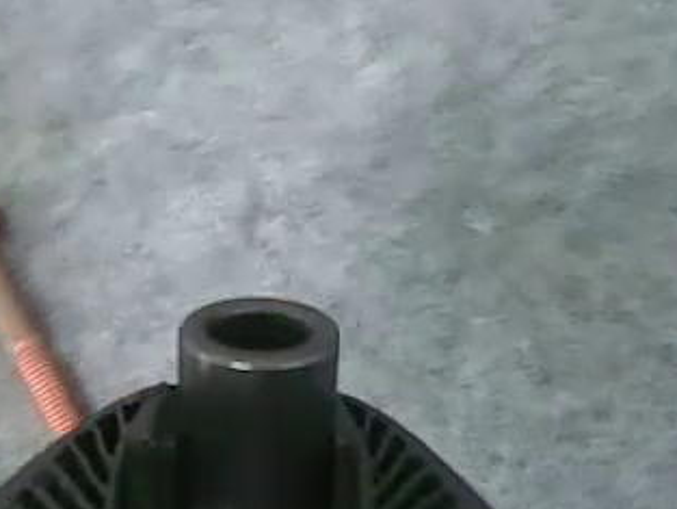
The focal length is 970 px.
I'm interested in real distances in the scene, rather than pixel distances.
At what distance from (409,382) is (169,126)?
0.307 feet

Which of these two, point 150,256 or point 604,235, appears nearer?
point 604,235

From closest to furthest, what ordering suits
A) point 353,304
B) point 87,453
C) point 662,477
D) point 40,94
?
point 87,453 < point 662,477 < point 353,304 < point 40,94

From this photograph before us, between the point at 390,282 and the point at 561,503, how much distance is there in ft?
0.201

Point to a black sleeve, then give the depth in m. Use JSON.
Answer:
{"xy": [256, 494], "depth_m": 0.112}

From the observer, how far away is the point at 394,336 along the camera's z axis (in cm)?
22.5

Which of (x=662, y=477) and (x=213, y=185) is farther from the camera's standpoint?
(x=213, y=185)

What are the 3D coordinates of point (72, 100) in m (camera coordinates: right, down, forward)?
(-0.073, -0.042, 0.267)

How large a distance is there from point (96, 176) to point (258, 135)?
47 mm

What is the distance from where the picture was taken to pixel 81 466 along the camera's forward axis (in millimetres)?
108

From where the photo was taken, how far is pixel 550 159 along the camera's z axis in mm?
225

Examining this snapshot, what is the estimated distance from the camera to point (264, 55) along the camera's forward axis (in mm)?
252

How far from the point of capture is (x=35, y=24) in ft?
0.909

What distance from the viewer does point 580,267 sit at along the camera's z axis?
8.55 inches

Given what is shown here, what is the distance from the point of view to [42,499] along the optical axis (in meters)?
0.101

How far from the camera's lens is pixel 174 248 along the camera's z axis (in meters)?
0.246

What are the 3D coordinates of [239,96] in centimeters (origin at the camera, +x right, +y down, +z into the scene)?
(-2.6, -4.1, 25.2)

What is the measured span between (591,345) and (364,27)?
0.318 ft
